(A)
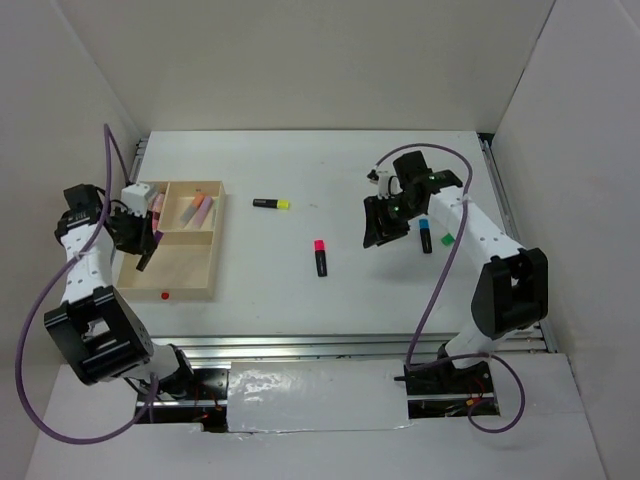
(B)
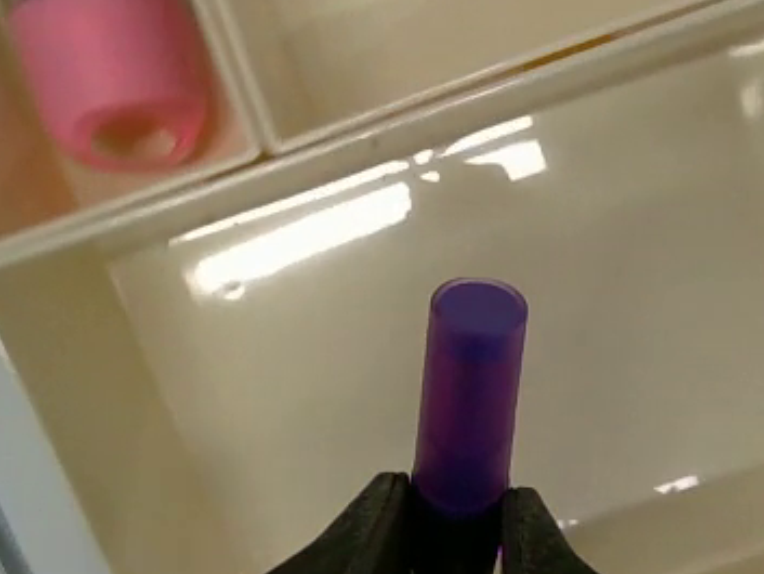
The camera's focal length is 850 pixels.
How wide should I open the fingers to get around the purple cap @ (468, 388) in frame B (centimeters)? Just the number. 1.5
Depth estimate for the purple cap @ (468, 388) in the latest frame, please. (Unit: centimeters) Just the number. 13.2
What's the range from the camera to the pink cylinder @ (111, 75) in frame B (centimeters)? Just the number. 20.4
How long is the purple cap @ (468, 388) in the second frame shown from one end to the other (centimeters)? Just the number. 3.8
